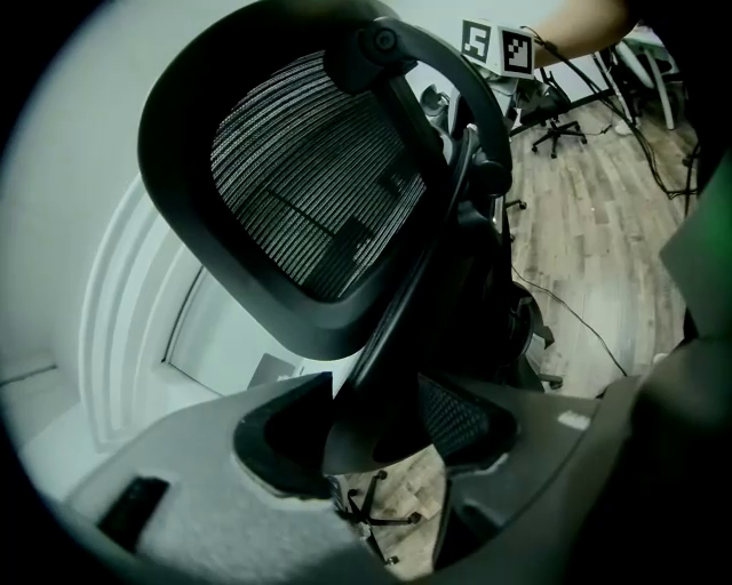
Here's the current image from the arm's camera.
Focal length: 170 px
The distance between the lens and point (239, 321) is five feet.
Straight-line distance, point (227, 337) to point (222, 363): one foot.
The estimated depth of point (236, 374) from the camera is five feet.
